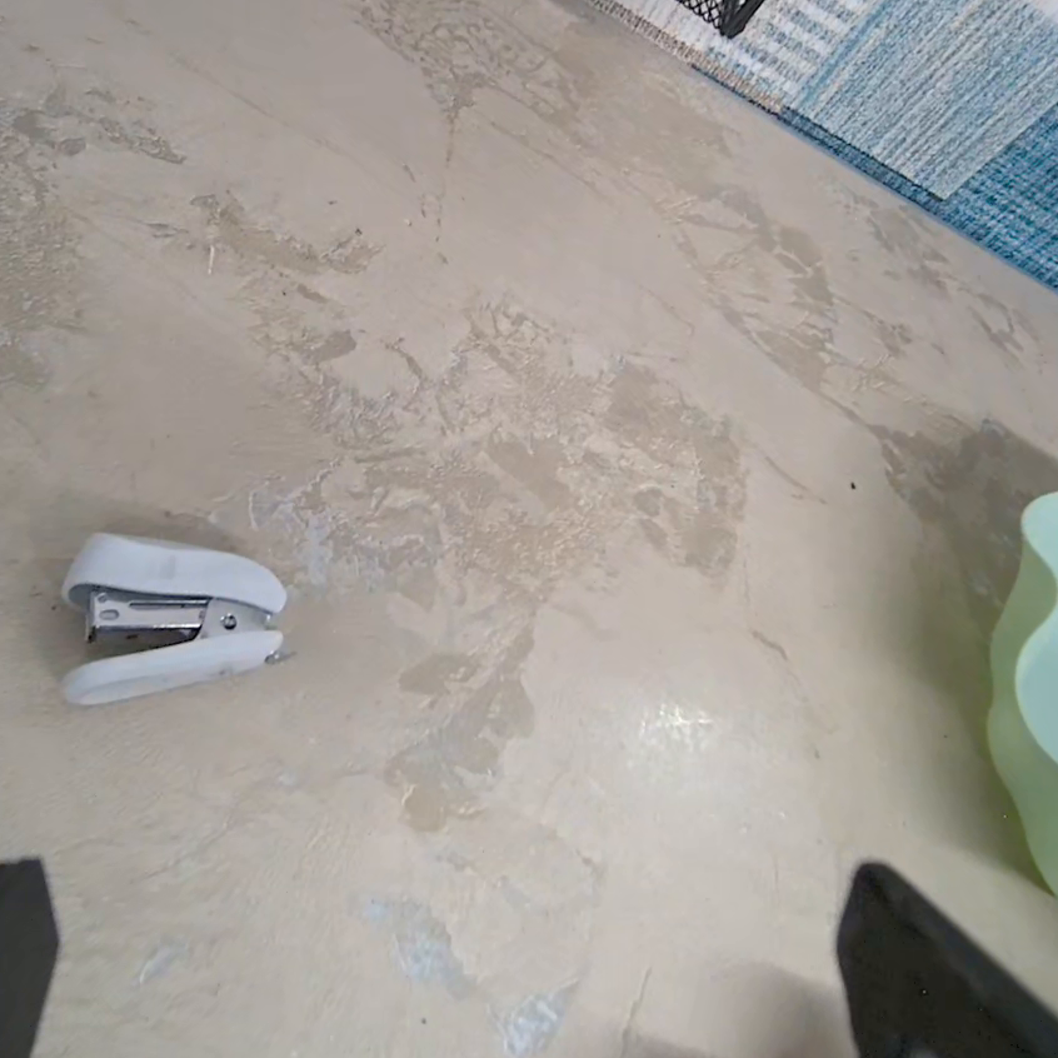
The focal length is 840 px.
Turning the photo upside down by flipping it top to bottom, on which side would the white stapler appear, right or left? left
Which direction, left or right, would you tug the white stapler to get it nearer the middle of the image? right
